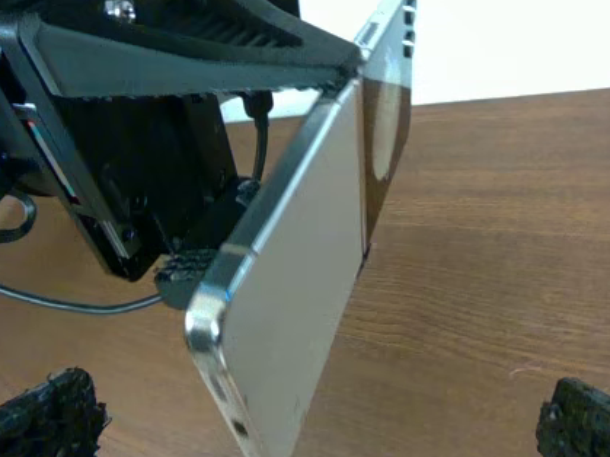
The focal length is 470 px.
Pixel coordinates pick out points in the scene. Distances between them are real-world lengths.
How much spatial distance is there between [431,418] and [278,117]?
1.353 feet

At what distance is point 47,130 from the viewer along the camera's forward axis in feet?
0.463

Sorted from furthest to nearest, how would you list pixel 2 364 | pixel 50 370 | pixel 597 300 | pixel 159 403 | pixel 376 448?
pixel 2 364 > pixel 50 370 > pixel 159 403 > pixel 376 448 > pixel 597 300

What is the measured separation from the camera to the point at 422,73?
449 mm

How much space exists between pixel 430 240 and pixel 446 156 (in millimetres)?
91

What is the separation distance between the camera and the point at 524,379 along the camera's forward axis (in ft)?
0.966

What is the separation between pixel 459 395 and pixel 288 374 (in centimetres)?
24.3

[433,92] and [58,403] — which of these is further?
[433,92]

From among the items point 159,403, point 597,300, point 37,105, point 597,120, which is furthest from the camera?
point 159,403

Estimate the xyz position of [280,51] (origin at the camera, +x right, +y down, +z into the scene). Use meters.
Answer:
(-0.006, -0.046, 0.122)

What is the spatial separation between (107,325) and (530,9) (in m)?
0.525

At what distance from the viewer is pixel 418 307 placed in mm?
361

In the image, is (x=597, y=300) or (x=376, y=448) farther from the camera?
(x=376, y=448)

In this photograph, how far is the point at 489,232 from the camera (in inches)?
14.37

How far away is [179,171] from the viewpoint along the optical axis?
7.52 inches

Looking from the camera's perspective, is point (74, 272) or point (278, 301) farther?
point (74, 272)

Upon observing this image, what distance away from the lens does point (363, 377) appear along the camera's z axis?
353 millimetres

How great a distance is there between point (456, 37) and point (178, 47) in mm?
344

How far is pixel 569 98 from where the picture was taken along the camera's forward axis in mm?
394

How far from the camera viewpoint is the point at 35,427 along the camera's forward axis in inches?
3.05

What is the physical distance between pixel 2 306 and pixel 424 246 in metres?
0.628

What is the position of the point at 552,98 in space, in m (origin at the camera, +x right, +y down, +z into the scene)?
(0.218, -0.115, 0.403)

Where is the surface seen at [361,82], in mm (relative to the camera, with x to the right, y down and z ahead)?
(15, -38, 123)
